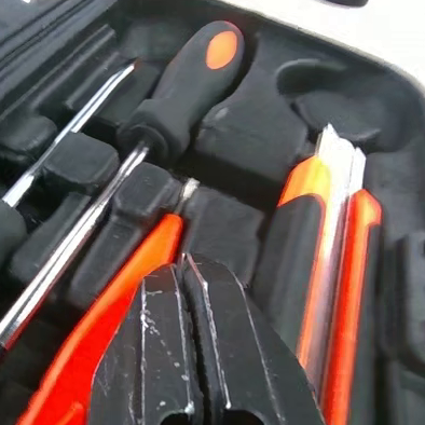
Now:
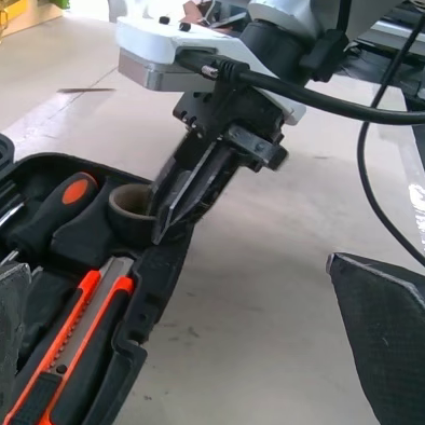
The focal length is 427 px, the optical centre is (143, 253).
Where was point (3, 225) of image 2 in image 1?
[107, 101]
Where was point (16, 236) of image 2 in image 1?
[145, 118]
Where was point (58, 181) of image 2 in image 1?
[175, 38]
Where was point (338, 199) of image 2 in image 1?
out of view
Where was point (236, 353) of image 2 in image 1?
out of view
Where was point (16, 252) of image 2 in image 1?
[145, 149]
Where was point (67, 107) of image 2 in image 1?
out of view
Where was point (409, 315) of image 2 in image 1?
on the gripper
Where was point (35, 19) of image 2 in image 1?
out of view
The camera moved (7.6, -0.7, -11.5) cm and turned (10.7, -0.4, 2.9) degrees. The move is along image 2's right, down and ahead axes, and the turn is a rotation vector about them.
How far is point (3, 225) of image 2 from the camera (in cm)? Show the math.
In image 1: (107, 101)
Lens distortion: small
Without the rotation = (107, 101) rotated by (-10.7, 0.4, -2.9) degrees = (106, 188)
Disparity in x = 106 - 3 = 103 px
Pixels from centre = 106 - 143 = -37 px
Depth = (focal length * move right - pixels from centre * move ahead) / disparity = (427 * 7.6 - (-37) * (-11.5)) / 103 = (3245.2 - 425.5) / 103 = 2819.7 / 103 = 27.4 cm
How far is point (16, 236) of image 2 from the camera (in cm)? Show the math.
In image 1: (145, 118)
Lens distortion: small
Without the rotation = (145, 118) rotated by (-10.7, 0.4, -2.9) degrees = (143, 202)
Disparity in x = 143 - 16 = 127 px
Pixels from centre = 143 - 143 = 0 px
Depth = (focal length * move right - pixels from centre * move ahead) / disparity = (427 * 7.6 - 0 * (-11.5)) / 127 = (3245.2 - 0) / 127 = 3245.2 / 127 = 25.6 cm
